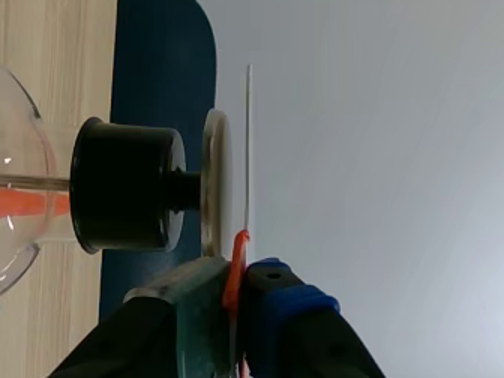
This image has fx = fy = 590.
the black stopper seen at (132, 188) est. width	3 cm.
